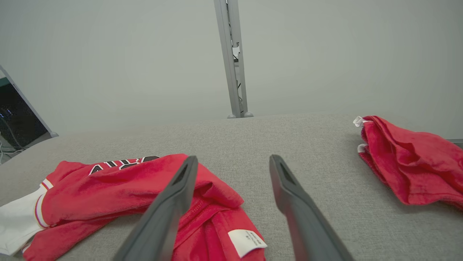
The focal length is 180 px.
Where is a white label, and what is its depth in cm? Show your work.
Pixel: (247, 241)
Opposite edges: (233, 245), (257, 235)
Apparent size = sqrt((257 - 233)^2 + (245 - 235)^2) = 26 px
Real size ≈ 2.6 cm
Depth = focal length * real size / apparent size = 180 * 2.6 / 26 = 18.0 cm
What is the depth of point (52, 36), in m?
0.638
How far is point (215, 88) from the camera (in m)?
0.699
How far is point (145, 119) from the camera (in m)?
0.812
